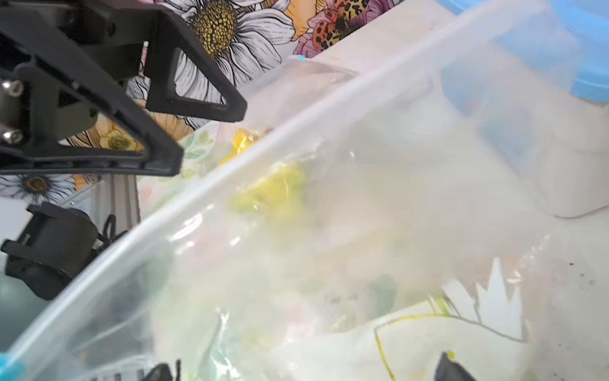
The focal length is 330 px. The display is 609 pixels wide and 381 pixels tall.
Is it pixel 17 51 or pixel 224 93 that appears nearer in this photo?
pixel 17 51

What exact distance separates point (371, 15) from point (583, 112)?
23.22 inches

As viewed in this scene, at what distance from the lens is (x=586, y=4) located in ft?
0.791

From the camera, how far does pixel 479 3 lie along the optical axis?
28.7 centimetres

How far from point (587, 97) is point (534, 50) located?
48mm

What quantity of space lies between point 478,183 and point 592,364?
7.35 inches

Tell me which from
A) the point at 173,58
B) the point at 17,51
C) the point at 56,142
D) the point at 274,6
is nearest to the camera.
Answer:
the point at 17,51

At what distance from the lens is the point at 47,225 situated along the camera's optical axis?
367 mm

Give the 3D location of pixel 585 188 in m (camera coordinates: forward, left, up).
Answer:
(0.288, -0.248, 0.002)

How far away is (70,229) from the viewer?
0.378m

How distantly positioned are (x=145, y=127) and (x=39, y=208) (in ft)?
1.054

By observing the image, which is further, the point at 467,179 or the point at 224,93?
the point at 467,179

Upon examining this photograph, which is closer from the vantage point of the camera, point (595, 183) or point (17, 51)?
point (17, 51)

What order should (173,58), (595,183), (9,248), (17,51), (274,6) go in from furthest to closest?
(274,6) → (9,248) → (595,183) → (173,58) → (17,51)

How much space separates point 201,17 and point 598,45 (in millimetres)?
576

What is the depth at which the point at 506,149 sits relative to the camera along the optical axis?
0.362 m

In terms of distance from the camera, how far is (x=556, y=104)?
0.825 feet

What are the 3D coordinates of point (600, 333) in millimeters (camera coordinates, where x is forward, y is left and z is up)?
(269, -243, -109)

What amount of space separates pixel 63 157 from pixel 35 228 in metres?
0.277

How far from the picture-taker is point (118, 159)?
15.9cm

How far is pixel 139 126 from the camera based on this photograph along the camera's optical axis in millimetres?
151

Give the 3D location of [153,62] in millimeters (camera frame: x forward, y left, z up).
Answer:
(249, 114, 90)

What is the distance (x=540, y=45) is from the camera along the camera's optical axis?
23.2cm
